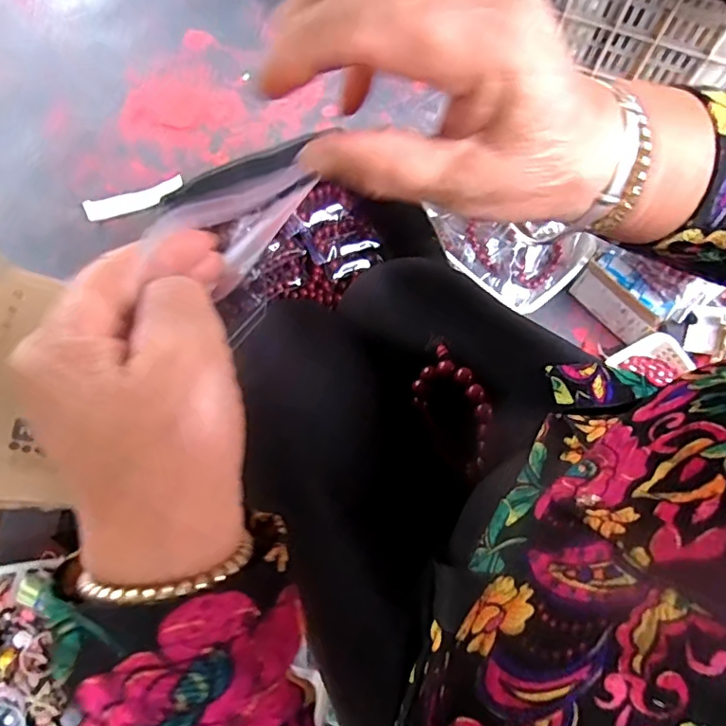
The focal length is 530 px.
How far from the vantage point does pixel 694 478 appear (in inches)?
8.00

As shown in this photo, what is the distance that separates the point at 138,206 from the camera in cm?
94.9

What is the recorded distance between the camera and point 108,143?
3.198ft

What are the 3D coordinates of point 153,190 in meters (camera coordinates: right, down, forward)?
(-0.379, -0.310, 0.955)

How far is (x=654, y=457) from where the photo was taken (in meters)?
0.23

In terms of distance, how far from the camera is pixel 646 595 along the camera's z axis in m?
0.18

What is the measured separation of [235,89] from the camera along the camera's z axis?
1060mm

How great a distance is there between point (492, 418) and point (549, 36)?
0.924 feet

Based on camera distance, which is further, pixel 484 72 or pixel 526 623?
pixel 526 623

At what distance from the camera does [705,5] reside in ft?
2.59

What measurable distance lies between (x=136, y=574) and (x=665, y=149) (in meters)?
0.23

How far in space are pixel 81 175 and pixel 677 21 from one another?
1.01 m

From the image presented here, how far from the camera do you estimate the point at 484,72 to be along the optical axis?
0.491 ft

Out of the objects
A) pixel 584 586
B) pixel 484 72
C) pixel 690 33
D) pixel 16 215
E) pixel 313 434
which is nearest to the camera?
pixel 484 72

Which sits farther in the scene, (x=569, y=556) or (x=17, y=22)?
(x=17, y=22)

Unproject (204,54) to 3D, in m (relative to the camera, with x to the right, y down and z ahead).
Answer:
(-0.323, -0.628, 1.076)

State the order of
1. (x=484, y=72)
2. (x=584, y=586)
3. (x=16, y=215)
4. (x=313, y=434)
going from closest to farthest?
(x=484, y=72)
(x=584, y=586)
(x=313, y=434)
(x=16, y=215)

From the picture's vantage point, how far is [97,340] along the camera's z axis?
0.517ft

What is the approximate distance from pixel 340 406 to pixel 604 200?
0.27m

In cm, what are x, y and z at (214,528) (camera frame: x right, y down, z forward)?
(-4.5, 5.0, 15.9)

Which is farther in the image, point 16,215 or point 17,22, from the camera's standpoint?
point 17,22

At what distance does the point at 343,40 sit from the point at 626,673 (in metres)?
0.21

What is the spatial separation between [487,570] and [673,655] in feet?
0.35
